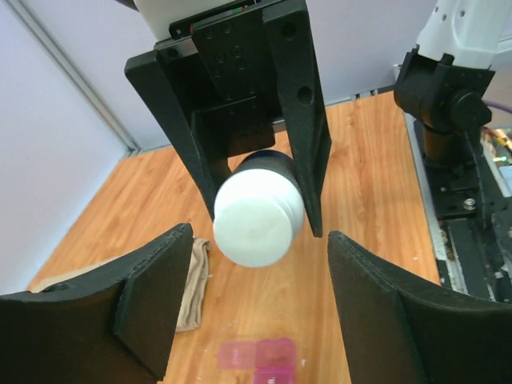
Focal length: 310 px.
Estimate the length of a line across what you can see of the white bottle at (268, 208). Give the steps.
True size ≈ 4.7 cm
Endpoints: (214, 208), (303, 208)
Size in pixels = 303 − 214 = 89 px
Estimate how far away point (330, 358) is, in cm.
30.5
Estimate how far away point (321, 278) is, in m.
0.371
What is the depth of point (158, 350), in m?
0.098
